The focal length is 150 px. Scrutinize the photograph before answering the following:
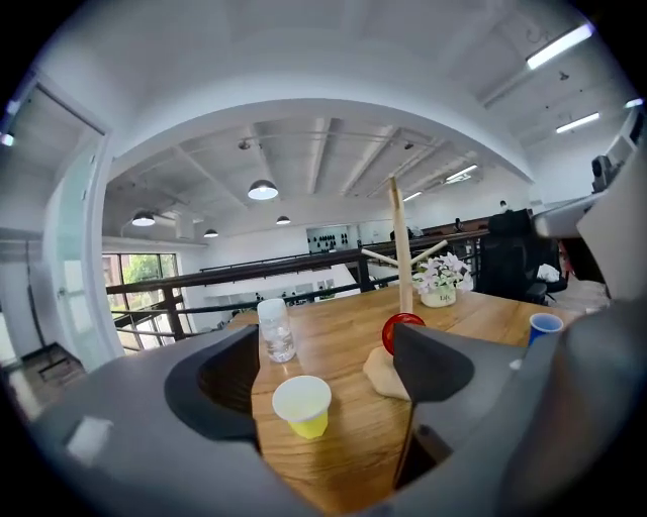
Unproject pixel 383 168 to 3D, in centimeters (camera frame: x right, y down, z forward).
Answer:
(202.6, -301.1, 472.5)

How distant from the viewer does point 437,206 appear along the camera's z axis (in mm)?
5873

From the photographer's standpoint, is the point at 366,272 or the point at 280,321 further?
the point at 366,272

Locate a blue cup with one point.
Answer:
(544, 327)

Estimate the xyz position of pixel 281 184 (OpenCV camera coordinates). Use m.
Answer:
(-1.618, -2.568, 5.189)

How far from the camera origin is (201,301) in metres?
5.73

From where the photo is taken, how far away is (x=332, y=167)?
15.317 ft

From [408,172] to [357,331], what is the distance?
620.9 centimetres

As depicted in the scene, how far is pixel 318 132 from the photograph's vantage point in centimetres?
232.5

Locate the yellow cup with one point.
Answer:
(301,406)

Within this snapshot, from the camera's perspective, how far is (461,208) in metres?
4.77

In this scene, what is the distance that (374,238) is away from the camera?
7.71 metres

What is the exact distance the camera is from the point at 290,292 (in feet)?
25.12

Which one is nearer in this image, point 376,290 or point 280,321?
point 280,321

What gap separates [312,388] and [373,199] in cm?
816.7

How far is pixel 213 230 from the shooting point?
4.95 meters

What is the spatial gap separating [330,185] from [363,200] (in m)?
2.14

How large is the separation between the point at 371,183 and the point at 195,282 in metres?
6.63

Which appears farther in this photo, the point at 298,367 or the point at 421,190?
the point at 421,190
